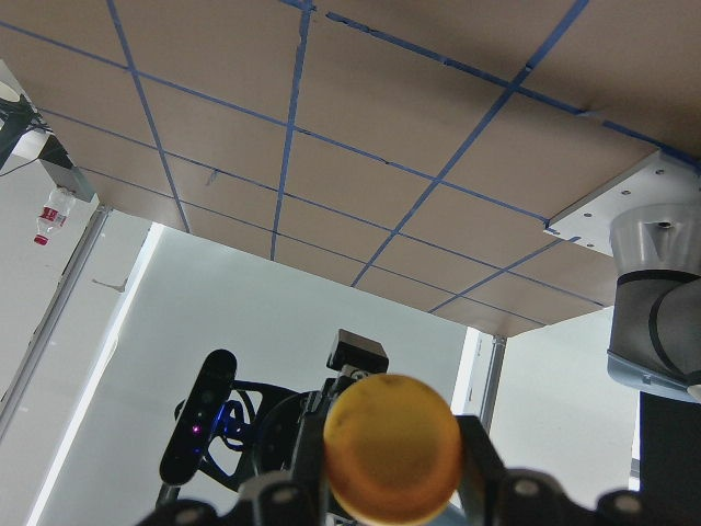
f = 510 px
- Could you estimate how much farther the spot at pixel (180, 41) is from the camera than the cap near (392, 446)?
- 49.9 cm
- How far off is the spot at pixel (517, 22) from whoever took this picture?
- 48.3 cm
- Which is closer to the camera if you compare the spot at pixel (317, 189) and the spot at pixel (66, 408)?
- the spot at pixel (317, 189)
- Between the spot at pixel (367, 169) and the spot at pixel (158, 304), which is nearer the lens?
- the spot at pixel (367, 169)
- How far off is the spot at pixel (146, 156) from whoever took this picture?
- 97.7 cm
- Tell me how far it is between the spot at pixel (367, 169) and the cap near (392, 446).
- 70.2 cm
